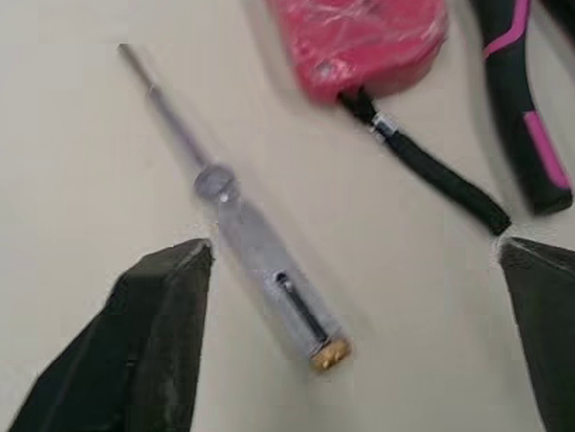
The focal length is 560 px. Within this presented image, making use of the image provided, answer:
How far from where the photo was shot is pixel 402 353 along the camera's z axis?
6.51 inches

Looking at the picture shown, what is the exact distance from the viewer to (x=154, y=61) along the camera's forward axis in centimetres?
20.8

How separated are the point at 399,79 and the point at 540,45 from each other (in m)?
0.056

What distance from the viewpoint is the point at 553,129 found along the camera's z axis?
18.4 centimetres

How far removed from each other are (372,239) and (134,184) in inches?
3.22

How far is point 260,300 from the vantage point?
171 millimetres

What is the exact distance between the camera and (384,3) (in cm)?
18.9

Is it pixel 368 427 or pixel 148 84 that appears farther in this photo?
pixel 148 84

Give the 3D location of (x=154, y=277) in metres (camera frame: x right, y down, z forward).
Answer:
(-0.018, 0.008, 0.078)

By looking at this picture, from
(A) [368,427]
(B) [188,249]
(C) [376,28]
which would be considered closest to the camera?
(B) [188,249]

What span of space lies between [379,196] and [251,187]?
0.141 feet

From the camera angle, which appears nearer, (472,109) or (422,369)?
(422,369)

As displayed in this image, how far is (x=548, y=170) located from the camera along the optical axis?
166 millimetres

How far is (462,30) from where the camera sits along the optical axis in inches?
7.99

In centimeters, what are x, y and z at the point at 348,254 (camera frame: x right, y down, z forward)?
(2.0, 1.2, 17.7)

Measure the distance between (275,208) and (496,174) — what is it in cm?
7.4

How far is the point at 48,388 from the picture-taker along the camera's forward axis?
64 mm

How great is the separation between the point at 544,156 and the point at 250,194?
94mm

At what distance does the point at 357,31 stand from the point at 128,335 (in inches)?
5.76

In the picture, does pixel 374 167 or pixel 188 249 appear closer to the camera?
pixel 188 249

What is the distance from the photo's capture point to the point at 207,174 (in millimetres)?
188

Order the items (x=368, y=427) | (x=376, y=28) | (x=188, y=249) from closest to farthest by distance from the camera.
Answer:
1. (x=188, y=249)
2. (x=368, y=427)
3. (x=376, y=28)

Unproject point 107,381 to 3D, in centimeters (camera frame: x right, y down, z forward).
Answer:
(-2.0, 1.8, 6.3)
